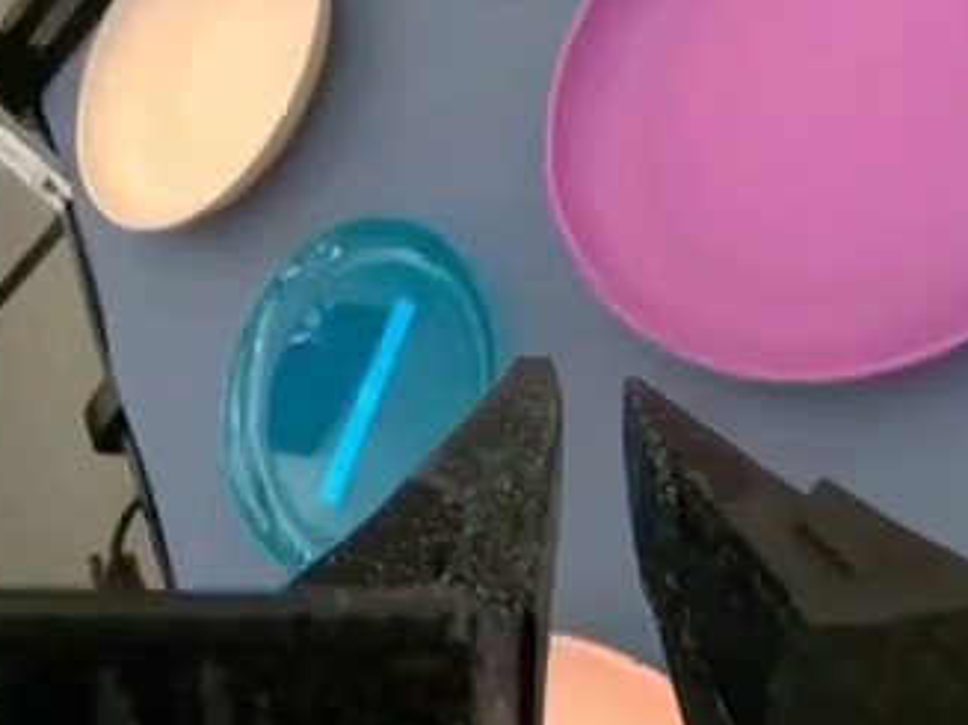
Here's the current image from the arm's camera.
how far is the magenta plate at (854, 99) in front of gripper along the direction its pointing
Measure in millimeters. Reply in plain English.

For the fingertips to be even with the magenta plate at (854, 99), the arm must advance 218 mm.

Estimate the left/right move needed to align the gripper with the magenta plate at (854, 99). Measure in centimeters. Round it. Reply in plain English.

The TCP must translate sideways to align with the magenta plate at (854, 99), by 11 cm right.

